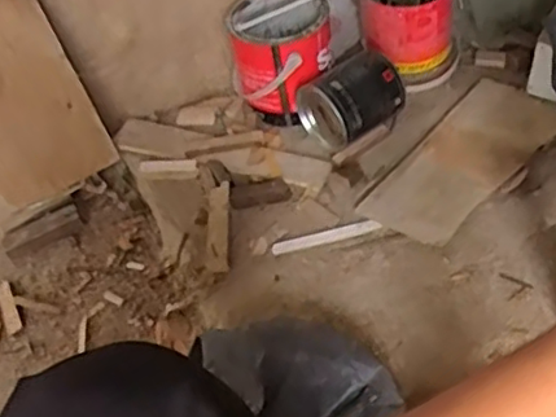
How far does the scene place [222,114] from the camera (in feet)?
3.959

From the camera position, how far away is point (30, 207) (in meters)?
1.134

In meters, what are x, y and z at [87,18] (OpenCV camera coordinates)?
(-0.279, -0.280, 1.143)

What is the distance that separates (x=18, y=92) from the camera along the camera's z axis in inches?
43.44

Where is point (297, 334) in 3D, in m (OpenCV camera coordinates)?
(0.022, 0.140, 0.810)

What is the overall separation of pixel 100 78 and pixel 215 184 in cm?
26.6

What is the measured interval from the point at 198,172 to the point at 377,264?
0.314 m

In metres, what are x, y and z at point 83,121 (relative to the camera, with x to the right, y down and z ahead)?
(-0.282, -0.127, 1.123)

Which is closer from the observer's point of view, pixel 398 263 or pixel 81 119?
pixel 398 263

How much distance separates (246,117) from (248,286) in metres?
0.323

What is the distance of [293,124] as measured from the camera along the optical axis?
1164 mm

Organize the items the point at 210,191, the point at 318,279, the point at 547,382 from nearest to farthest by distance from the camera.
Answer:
the point at 547,382
the point at 318,279
the point at 210,191

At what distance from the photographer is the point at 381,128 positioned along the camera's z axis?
1.106 meters

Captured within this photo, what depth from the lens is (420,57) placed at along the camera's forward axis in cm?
120.5

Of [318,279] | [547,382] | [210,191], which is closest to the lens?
[547,382]

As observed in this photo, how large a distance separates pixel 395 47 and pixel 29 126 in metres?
0.568

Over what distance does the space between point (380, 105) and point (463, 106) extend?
0.145m

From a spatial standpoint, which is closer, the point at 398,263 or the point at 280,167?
the point at 398,263

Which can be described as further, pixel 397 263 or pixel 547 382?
pixel 397 263

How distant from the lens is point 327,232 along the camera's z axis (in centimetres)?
99.8

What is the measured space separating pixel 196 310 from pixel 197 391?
0.630 metres

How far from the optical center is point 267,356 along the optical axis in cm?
81.3

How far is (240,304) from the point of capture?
0.945 metres
